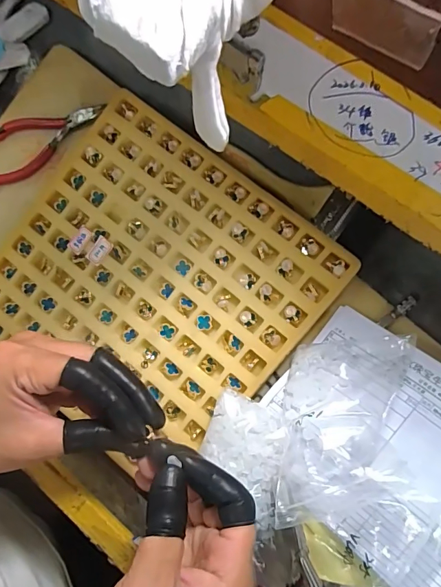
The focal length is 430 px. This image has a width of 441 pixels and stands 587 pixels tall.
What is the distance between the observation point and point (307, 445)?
32.1 centimetres

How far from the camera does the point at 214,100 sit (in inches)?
8.52

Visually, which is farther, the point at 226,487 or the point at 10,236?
the point at 10,236

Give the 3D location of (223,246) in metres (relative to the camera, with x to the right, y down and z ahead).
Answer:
(0.001, -0.034, 0.372)

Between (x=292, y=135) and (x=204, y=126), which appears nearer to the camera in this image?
(x=204, y=126)

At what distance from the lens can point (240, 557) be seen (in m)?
0.217

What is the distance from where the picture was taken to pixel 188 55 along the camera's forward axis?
0.179 metres

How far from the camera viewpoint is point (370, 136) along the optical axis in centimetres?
24.9

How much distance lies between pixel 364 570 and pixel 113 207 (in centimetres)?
35.1

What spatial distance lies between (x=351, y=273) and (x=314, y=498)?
0.581 feet

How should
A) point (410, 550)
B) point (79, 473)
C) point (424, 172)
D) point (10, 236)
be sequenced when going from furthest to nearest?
1. point (10, 236)
2. point (79, 473)
3. point (410, 550)
4. point (424, 172)

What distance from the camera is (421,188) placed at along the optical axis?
0.830 feet

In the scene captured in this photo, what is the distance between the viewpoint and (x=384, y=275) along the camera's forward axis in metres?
0.381

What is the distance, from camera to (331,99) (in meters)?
0.248

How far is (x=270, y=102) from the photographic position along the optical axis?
28.1cm

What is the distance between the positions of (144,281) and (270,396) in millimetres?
146

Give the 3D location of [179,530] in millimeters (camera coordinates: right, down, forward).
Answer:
(-22, 126, 209)

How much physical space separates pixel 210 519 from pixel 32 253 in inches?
10.94

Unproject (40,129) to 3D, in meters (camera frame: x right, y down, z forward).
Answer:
(-0.172, -0.148, 0.426)

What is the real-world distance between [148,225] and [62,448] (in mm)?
208

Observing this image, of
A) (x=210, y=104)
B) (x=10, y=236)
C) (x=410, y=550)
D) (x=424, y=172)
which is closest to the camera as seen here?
(x=210, y=104)

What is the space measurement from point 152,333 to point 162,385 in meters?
0.046

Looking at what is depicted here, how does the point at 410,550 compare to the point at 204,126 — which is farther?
the point at 410,550
